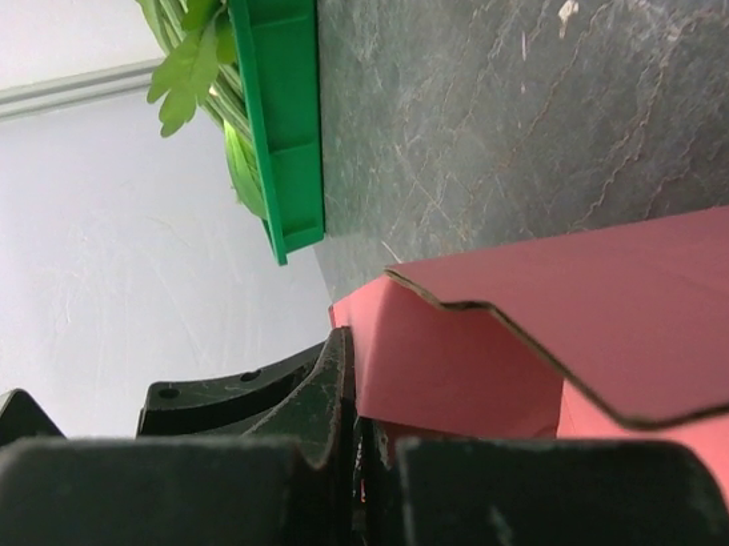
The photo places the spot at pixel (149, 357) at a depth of 732 mm.
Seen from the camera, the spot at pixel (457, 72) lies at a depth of 213 mm.
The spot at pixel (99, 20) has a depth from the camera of 635 mm.
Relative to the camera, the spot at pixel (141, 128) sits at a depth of 763 mm.
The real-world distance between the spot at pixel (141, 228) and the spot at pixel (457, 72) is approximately 646 mm.
